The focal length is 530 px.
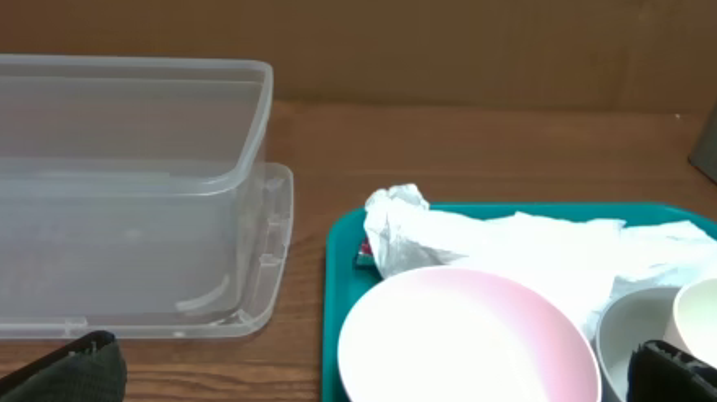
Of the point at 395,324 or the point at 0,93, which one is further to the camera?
the point at 0,93

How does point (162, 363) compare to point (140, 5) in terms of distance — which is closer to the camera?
point (162, 363)

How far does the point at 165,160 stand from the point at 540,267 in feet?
1.040

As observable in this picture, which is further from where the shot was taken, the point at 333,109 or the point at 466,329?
the point at 333,109

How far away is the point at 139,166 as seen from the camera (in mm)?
454

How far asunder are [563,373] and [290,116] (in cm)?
40.1

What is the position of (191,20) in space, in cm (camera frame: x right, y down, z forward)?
(-17.8, -19.4, 56.4)

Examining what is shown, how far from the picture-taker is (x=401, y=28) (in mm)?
563

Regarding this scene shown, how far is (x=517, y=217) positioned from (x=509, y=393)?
131 millimetres

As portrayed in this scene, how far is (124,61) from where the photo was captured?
16.04 inches

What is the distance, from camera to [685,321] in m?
0.220

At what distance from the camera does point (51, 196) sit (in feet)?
0.855

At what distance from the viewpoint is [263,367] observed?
0.990 ft

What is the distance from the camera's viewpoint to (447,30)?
22.19 inches

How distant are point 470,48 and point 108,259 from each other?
433 mm

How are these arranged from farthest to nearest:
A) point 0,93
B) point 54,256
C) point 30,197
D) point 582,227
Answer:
point 0,93 > point 582,227 > point 54,256 > point 30,197

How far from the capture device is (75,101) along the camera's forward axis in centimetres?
42.2

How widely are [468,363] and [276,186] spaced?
8.55 inches

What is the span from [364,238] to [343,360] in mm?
157

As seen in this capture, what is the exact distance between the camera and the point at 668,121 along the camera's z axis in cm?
59.6

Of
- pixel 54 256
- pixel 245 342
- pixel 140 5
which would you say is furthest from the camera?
pixel 140 5

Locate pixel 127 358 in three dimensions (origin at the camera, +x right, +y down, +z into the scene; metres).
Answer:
(-0.128, 0.088, 0.304)

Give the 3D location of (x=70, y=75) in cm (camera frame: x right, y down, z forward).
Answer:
(-22.0, -9.6, 40.8)
